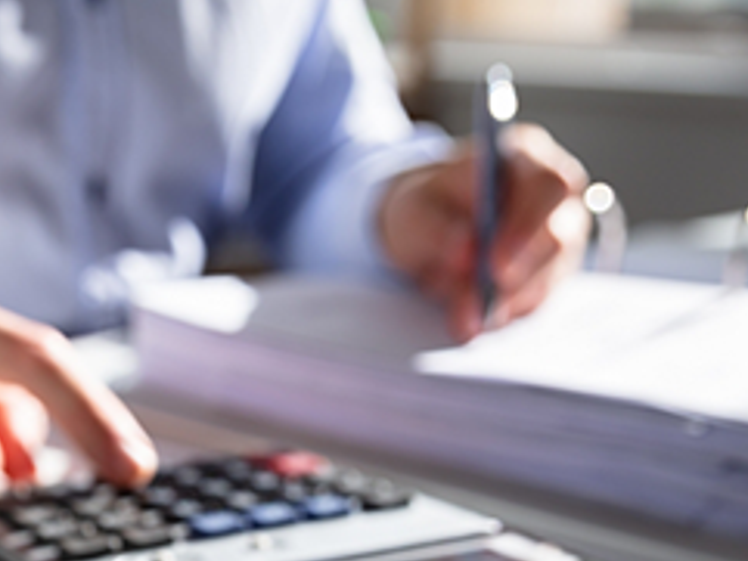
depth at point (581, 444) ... 69.6cm.
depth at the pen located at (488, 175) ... 83.3cm.
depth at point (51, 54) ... 101.3cm.
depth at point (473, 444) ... 72.5cm.
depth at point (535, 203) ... 86.2cm.
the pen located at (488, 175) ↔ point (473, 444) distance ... 15.9cm.
